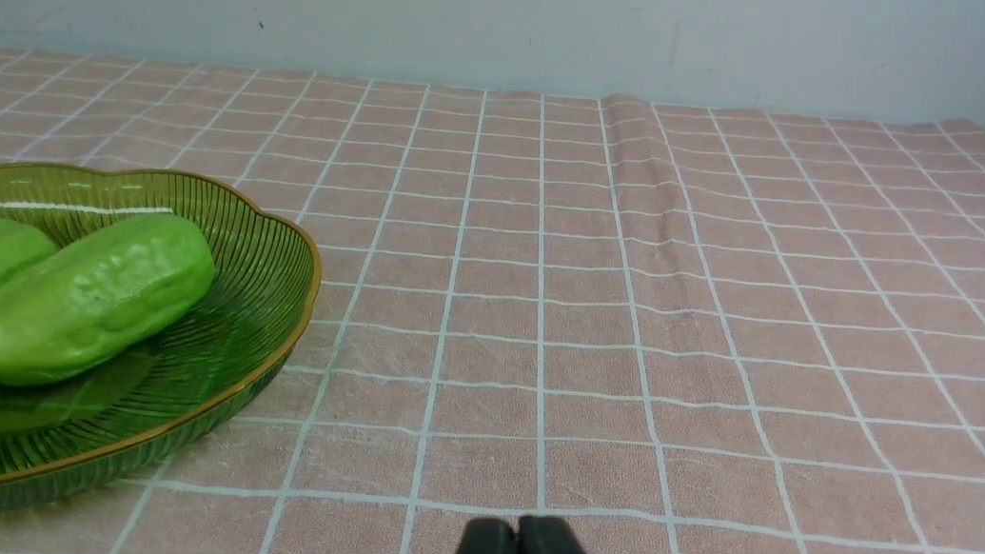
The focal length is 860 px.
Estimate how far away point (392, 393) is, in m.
0.379
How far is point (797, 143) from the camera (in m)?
0.678
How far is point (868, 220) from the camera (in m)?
0.569
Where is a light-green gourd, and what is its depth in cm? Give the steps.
Location: (112, 288)
Opposite edges: (54, 255), (110, 358)
Size in the image = sqrt((110 - 54)^2 + (358 - 255)^2) = 117 px
Physical size ≈ 4.9 cm
Distance from the camera = focal length * physical size / size in the image = 860 * 4.9 / 117 = 36.0 cm
